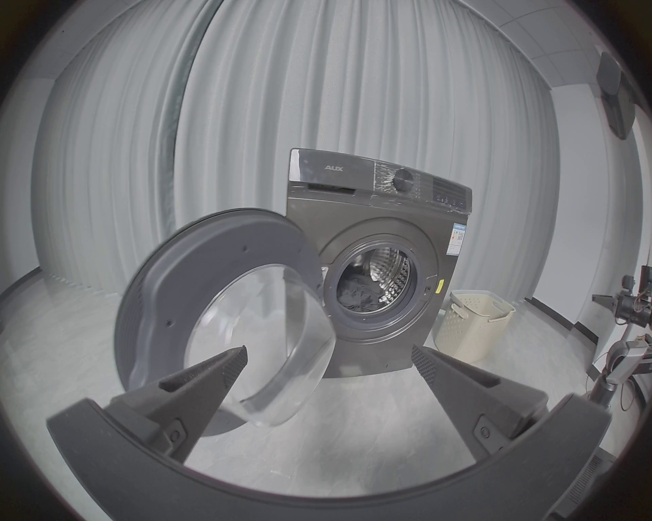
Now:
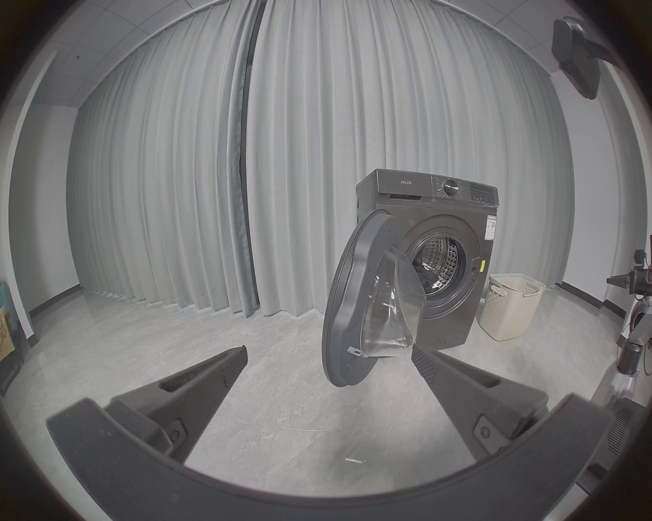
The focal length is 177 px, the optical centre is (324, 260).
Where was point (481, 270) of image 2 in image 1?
[437, 291]
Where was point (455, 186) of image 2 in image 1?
[411, 180]
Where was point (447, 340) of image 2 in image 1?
[389, 364]
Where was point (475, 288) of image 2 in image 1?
[428, 311]
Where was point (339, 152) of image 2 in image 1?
[284, 132]
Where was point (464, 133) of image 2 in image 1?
[442, 125]
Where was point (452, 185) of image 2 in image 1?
[406, 177]
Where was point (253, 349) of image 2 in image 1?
hidden
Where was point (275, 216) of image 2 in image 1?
[205, 204]
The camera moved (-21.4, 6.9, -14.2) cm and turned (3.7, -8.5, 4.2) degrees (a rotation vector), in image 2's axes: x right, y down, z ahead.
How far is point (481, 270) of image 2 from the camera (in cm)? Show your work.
Same point in image 1: (437, 291)
Lens distortion: too large to triangulate
Estimated depth ≈ 64.0 cm
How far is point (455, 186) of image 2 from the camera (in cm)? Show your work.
Same point in image 1: (411, 180)
Lens distortion: too large to triangulate
Estimated depth ≈ 53.4 cm
